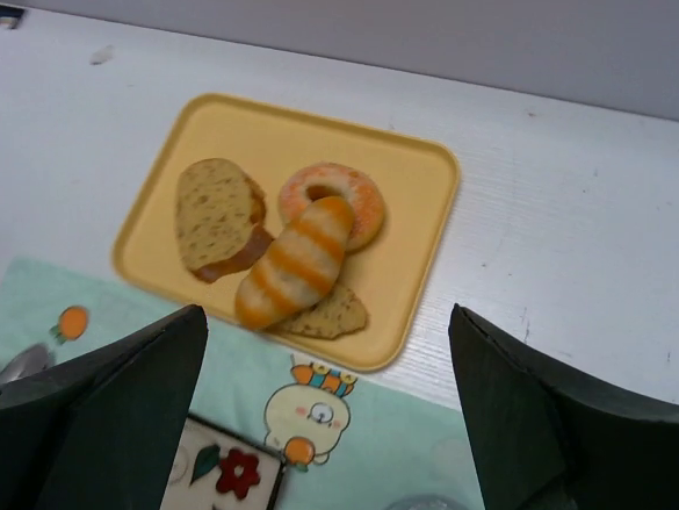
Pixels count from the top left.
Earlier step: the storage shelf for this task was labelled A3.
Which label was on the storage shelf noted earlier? A3
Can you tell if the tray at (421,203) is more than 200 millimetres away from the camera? Yes
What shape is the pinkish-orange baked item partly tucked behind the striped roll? a ring, like a donut
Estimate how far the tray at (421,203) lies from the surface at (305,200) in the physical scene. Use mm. 106
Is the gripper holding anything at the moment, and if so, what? nothing, it's empty
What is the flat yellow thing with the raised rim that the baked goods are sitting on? a tray
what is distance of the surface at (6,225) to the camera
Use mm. 509
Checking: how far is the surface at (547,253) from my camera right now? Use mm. 385
